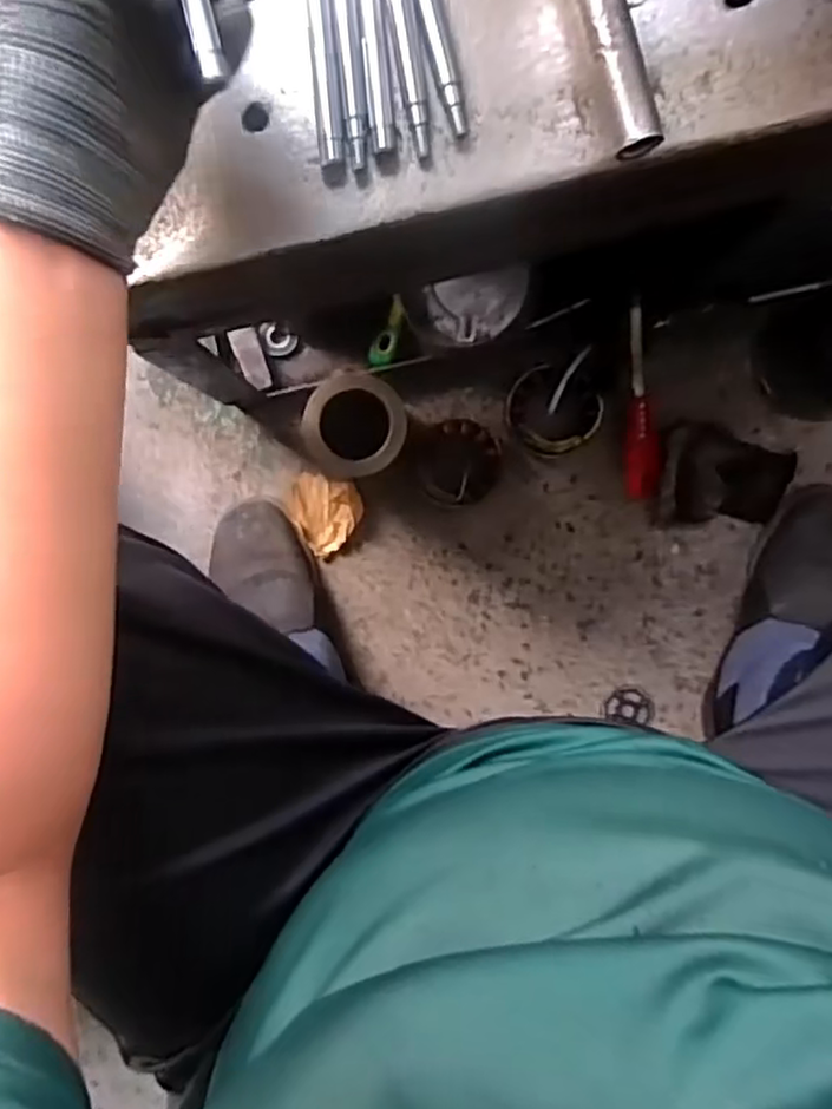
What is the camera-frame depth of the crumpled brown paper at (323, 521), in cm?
81.1
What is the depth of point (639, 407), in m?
0.767
